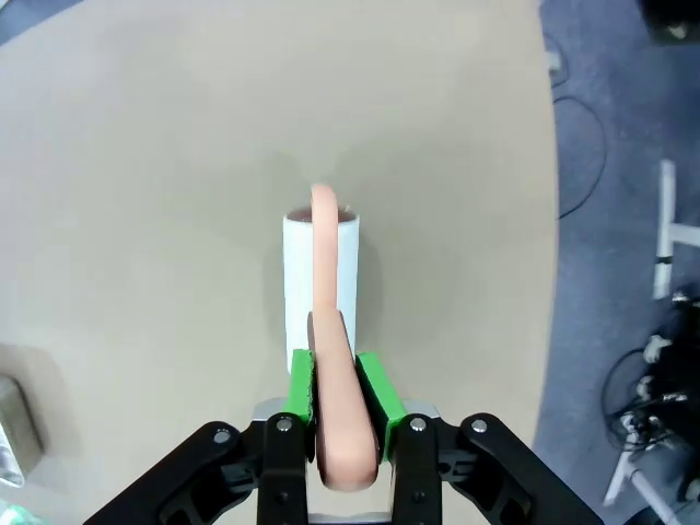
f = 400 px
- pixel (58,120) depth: 27.1 cm
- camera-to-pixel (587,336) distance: 116.2 cm
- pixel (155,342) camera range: 30.1 cm
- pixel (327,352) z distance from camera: 15.0 cm
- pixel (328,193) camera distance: 18.1 cm
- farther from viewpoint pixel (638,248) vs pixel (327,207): Pixel (638,248)
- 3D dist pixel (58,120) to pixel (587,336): 143.5 cm
